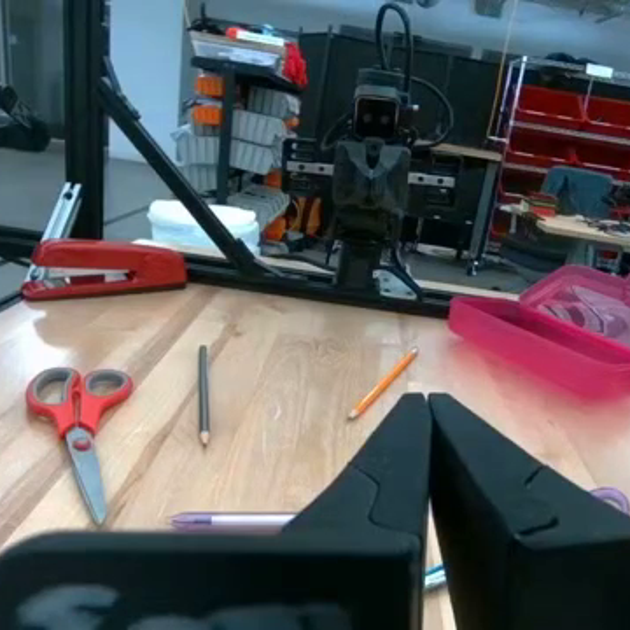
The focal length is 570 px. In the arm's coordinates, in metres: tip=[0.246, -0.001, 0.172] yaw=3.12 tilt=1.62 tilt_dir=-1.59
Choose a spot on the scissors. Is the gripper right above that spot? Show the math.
Scissors: pixel (95, 392)
Where the gripper would land: below the image
Offset right in the image ~ -0.205 m
Offset up in the image ~ 0.311 m
Image right, in the arm's axes = (cos(yaw), sin(yaw)) = (cos(3.12), sin(3.12)) = (-1.000, 0.022)
Image up, in the arm's axes = (-sin(yaw), cos(yaw)) = (-0.022, -1.000)
Move = offset right * image right + offset up * image up = -0.205 * (-1.000, 0.022) + 0.311 * (-0.022, -1.000) = (0.198, -0.316) m
Target = tip + move = (0.246, -0.001) + (0.198, -0.316) = (0.444, -0.317) m
Length of the move = sqrt(0.198**2 + (-0.316)**2) = 0.373 m
Lined up (within 0.02 m)? 0.373 >= 0.02, so no
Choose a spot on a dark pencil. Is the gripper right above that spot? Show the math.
Dark pencil: pixel (203, 361)
Where the gripper would land: below the image
Offset right in the image ~ -0.140 m
Offset up in the image ~ 0.390 m
Image right, in the arm's axes = (cos(yaw), sin(yaw)) = (cos(3.12), sin(3.12)) = (-1.000, 0.022)
Image up, in the arm's axes = (-sin(yaw), cos(yaw)) = (-0.022, -1.000)
Move = offset right * image right + offset up * image up = -0.140 * (-1.000, 0.022) + 0.390 * (-0.022, -1.000) = (0.131, -0.393) m
Target = tip + move = (0.246, -0.001) + (0.131, -0.393) = (0.377, -0.394) m
Length of the move = sqrt(0.131**2 + (-0.393)**2) = 0.414 m
Lined up (within 0.02 m)? 0.414 >= 0.02, so no
